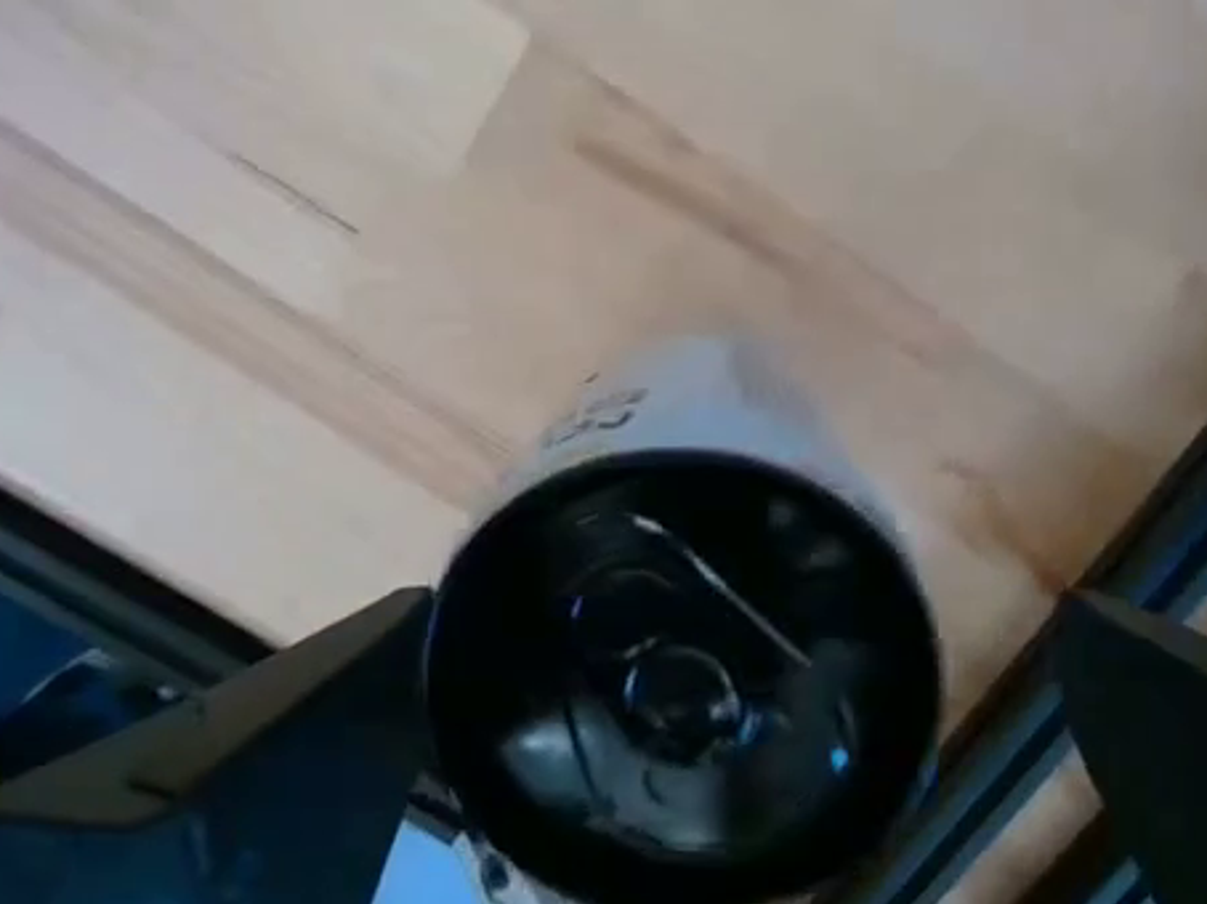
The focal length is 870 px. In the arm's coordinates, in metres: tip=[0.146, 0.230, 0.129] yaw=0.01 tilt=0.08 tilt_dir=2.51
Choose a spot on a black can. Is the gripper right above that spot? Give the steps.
Black can: at (684, 666)
Going straight down, the gripper lands at: (770, 624)
Error right in the image ~ -0.010 m
Error up in the image ~ 0.003 m
Image right, in the arm's axes = (cos(yaw), sin(yaw)) = (cos(0.01), sin(0.01)) = (1.000, 0.010)
Image up, in the arm's axes = (-sin(yaw), cos(yaw)) = (-0.010, 1.000)
Move = error right * image right + error up * image up = -0.010 * (1.000, 0.010) + 0.003 * (-0.010, 1.000) = (-0.010, 0.003) m
Target = tip + move = (0.146, 0.230) + (-0.010, 0.003) = (0.136, 0.233) m
Length of the move = sqrt((-0.010)**2 + 0.003**2) = 0.010 m
Lined up (within 0.02 m)? 0.010 < 0.02, so yes
